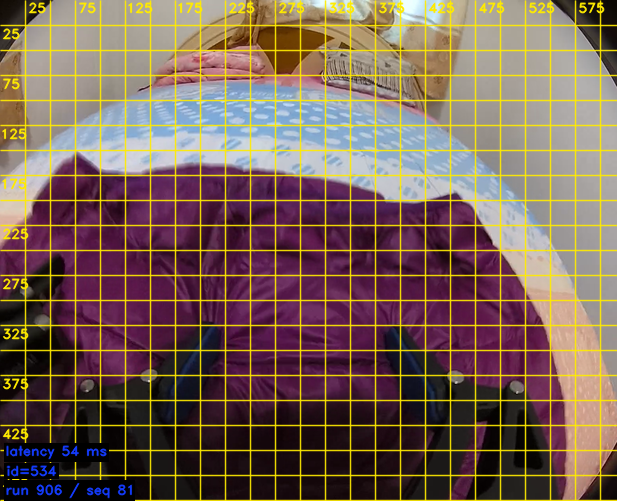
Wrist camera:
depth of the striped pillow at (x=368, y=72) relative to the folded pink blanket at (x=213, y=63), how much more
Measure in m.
0.185 meters
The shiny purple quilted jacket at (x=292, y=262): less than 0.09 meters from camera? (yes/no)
No
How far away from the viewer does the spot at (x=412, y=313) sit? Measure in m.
0.109 meters
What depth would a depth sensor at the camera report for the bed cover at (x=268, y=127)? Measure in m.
0.354 meters
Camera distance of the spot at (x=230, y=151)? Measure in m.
0.268 meters
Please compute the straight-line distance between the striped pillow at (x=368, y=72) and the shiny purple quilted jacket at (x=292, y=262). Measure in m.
1.293 meters
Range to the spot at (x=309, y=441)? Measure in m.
0.067 meters
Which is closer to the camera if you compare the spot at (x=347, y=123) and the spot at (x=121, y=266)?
The spot at (x=121, y=266)
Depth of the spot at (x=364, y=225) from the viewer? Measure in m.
0.131 meters
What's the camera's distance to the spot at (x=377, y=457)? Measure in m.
0.066 meters
